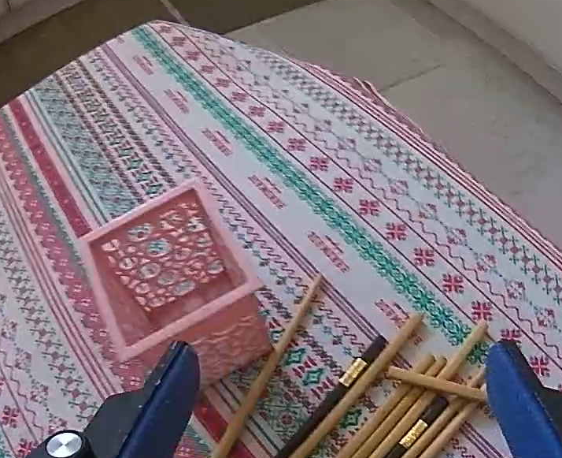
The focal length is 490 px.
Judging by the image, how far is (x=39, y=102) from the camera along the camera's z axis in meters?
0.444

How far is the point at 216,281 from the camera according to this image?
1.087 ft

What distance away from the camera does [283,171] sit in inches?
15.27

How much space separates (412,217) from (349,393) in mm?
142

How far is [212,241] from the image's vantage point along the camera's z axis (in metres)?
0.298

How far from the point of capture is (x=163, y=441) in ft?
0.321

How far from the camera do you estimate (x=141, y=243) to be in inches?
10.48

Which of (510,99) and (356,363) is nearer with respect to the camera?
(356,363)

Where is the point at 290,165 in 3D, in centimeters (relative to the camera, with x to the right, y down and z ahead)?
(0.7, -5.1, 39.1)

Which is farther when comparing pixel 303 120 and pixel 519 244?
pixel 303 120

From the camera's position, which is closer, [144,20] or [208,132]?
[208,132]

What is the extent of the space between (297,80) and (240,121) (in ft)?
0.239

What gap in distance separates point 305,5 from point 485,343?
0.875 m

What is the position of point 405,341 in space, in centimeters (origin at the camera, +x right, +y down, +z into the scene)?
(8.0, 7.4, 30.5)

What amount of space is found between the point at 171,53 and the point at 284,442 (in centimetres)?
39.1

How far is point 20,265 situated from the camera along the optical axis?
0.359 m

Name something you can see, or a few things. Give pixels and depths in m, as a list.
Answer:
- patterned-cloth worktop (268, 199): 0.374 m
- pink perforated square holder (177, 290): 0.319 m

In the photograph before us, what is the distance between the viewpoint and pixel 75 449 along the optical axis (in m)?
0.079
